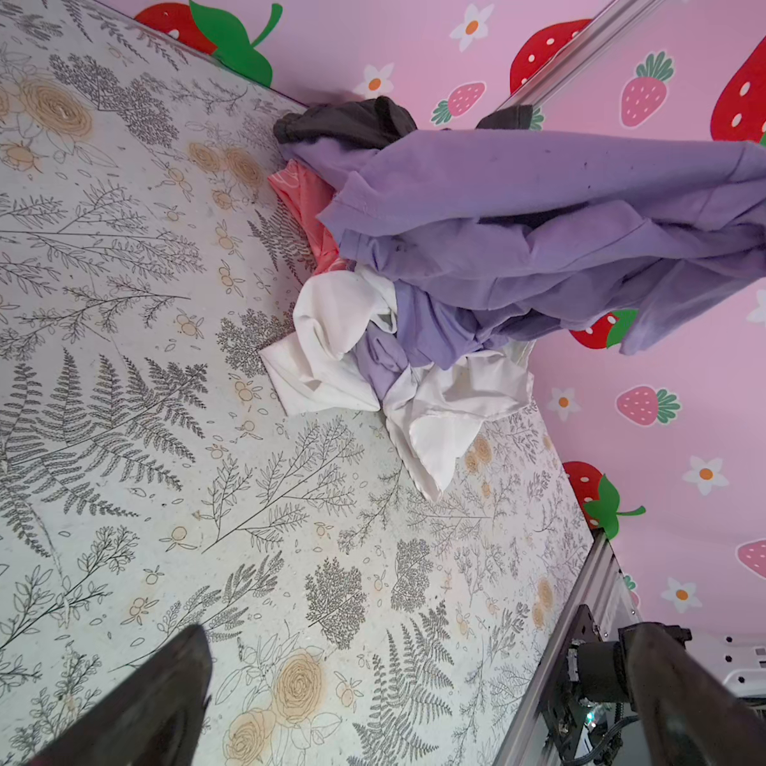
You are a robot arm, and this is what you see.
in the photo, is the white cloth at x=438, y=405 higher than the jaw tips Yes.
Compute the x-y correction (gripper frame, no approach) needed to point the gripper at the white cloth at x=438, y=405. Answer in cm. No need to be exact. 2 centimeters right / 12 centimeters down.
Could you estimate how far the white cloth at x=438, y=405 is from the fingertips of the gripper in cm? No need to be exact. About 36 centimeters.
